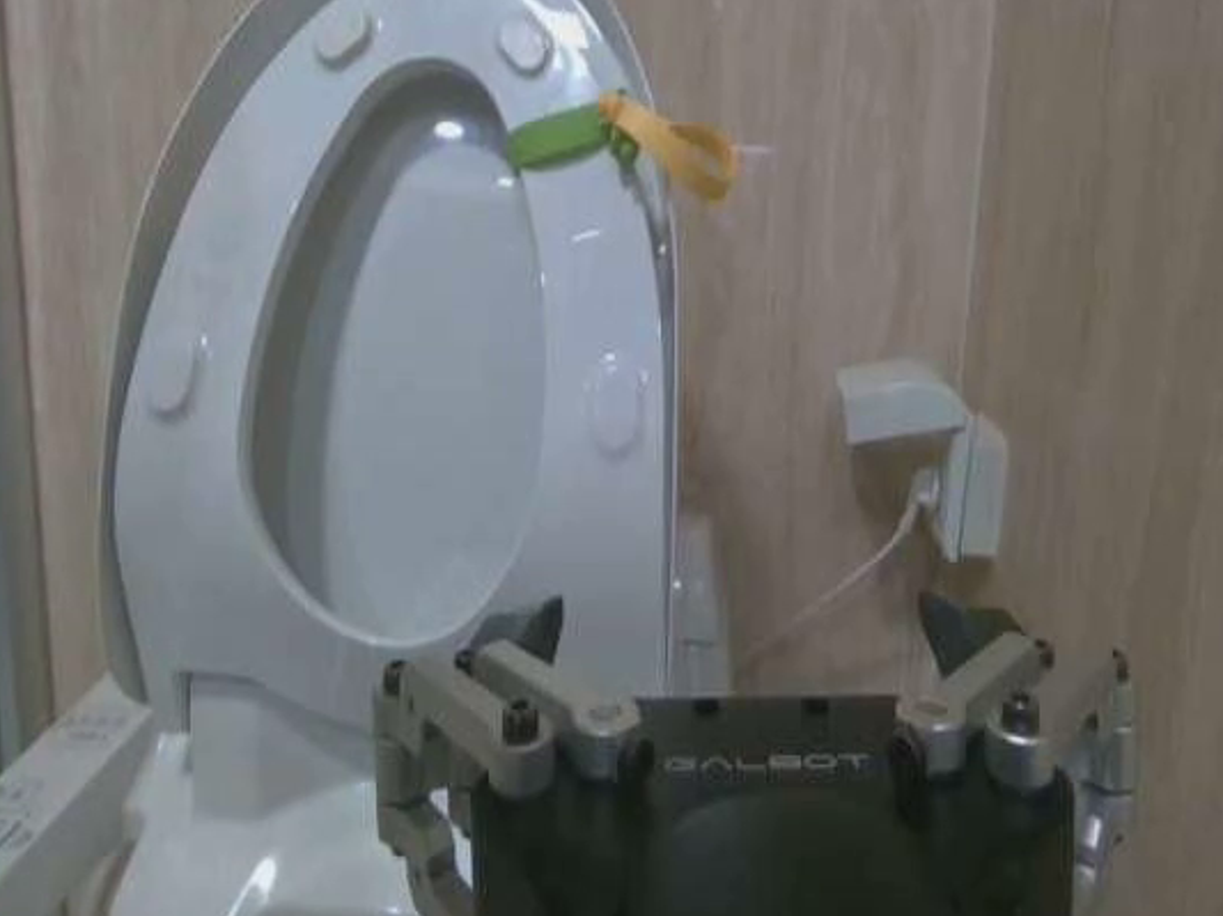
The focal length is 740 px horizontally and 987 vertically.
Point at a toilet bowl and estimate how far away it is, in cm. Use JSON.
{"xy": [395, 396], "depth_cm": 55.5}
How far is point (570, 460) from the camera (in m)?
0.48
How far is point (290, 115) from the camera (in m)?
0.52
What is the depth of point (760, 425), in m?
0.85
